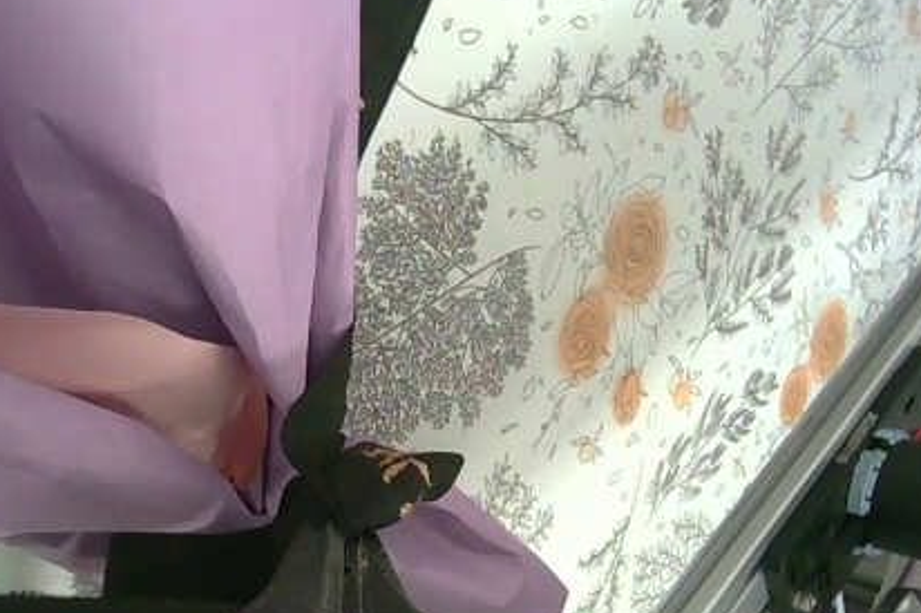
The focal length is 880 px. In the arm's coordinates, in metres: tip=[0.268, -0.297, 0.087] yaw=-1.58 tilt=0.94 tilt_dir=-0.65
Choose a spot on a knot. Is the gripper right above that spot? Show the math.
Knot: pixel (372, 479)
Going straight down, the gripper lands at: (282, 520)
Offset right in the picture ≈ 0.001 m
Offset up in the picture ≈ 0.011 m
Picture right, in the arm's axes = (cos(yaw), sin(yaw)) = (cos(-1.58), sin(-1.58)) = (-0.009, -1.000)
Picture up, in the arm's axes = (-sin(yaw), cos(yaw)) = (1.000, -0.009)
Move = offset right × picture right + offset up × picture up = 0.001 × (-0.009, -1.000) + 0.011 × (1.000, -0.009) = (0.011, -0.001) m
New position = tip + move = (0.268, -0.297) + (0.011, -0.001) = (0.279, -0.298) m
Distance to move = √(0.011² + (-0.001)²) = 0.011 m
Lined up (within 0.02 m)? 0.011 < 0.02, so yes
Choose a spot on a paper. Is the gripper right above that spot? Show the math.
Paper: pixel (32, 162)
Going straight down, the gripper lands at: (282, 520)
Offset right in the picture ≈ -0.042 m
Offset up in the picture ≈ 0.062 m
Picture right, in the arm's axes = (cos(yaw), sin(yaw)) = (cos(-1.58), sin(-1.58)) = (-0.009, -1.000)
Picture up, in the arm's axes = (-sin(yaw), cos(yaw)) = (1.000, -0.009)
Move = offset right × picture right + offset up × picture up = -0.042 × (-0.009, -1.000) + 0.062 × (1.000, -0.009) = (0.062, 0.041) m
New position = tip + move = (0.268, -0.297) + (0.062, 0.041) = (0.330, -0.256) m
Distance to move = √(0.062² + 0.041²) = 0.074 m
Lined up (within 0.02 m)? 0.074 ≥ 0.02, so no
